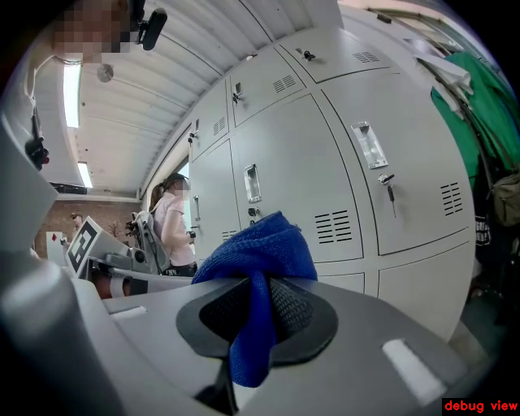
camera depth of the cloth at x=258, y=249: 9.4 centimetres
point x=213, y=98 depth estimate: 48.7 centimetres
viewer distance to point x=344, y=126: 20.7 centimetres
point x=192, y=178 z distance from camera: 51.9 centimetres
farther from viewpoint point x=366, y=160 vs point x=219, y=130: point x=219, y=130
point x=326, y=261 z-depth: 22.8 centimetres
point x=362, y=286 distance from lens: 18.1 centimetres
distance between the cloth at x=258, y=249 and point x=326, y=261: 21.0 centimetres
